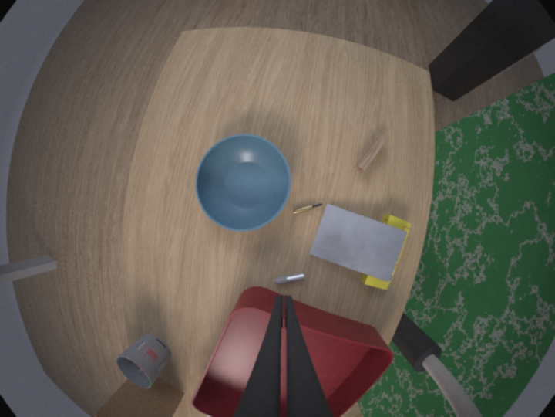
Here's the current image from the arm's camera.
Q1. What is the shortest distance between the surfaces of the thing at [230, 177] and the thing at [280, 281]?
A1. 3.9 inches.

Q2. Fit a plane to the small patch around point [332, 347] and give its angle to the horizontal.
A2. 0°.

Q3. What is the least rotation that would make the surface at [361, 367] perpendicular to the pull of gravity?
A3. 89°.

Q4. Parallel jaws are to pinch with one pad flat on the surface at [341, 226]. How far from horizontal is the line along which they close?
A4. 76°.

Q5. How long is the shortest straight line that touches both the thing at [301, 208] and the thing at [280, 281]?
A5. 4.1 inches.

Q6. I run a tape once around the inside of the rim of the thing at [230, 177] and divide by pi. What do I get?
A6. 5.7 inches.

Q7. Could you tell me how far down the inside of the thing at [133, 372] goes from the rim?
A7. 4.1 inches.

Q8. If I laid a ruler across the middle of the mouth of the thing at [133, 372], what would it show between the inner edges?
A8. 3.6 inches.

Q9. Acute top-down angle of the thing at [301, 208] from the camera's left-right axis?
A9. 16°.

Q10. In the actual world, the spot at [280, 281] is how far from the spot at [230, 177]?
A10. 8.0 inches.

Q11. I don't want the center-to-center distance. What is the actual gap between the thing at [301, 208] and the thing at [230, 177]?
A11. 1.1 inches.

